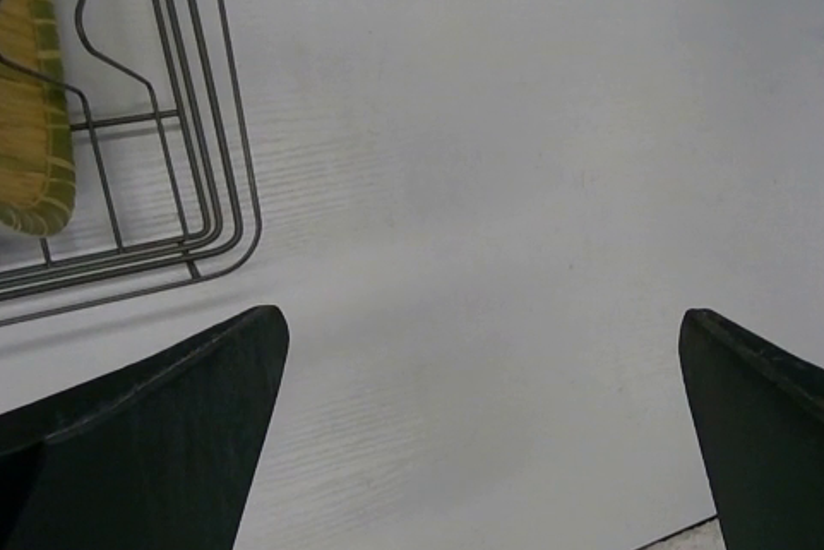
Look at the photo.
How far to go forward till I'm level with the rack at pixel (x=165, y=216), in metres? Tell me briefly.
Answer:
To be level with the rack at pixel (x=165, y=216), the gripper must still advance 0.148 m.
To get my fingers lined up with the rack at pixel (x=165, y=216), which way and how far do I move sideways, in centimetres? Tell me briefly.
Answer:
Measured left/right from the fingertips, the rack at pixel (x=165, y=216) sits 17.3 cm left.
